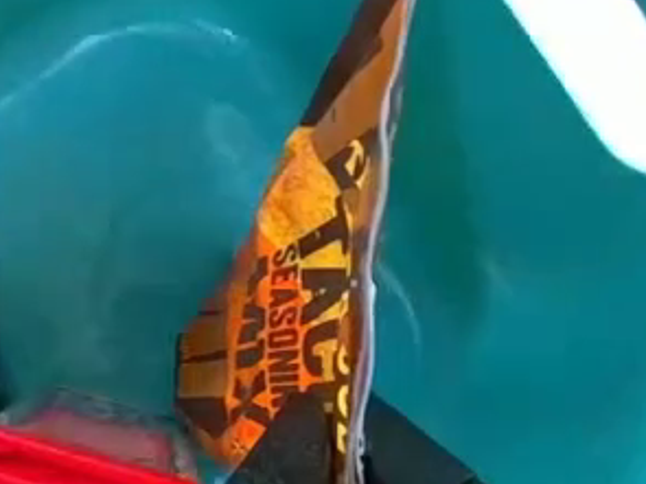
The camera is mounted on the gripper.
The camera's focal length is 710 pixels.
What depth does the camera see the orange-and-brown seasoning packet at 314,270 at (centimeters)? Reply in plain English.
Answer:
From the viewpoint of this photo, the orange-and-brown seasoning packet at 314,270 is 10.7 centimeters away.
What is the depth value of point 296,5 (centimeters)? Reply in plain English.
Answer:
Point 296,5 has a depth from the camera of 19.6 centimeters.
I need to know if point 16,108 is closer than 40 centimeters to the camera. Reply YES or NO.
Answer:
YES
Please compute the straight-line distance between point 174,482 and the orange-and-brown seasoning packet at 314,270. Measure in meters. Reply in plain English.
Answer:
A straight line from point 174,482 to the orange-and-brown seasoning packet at 314,270 would be 0.038 meters long.
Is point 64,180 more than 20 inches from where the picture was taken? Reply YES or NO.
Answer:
NO
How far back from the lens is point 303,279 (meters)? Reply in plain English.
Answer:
Measured from the camera, point 303,279 is 0.110 meters away.
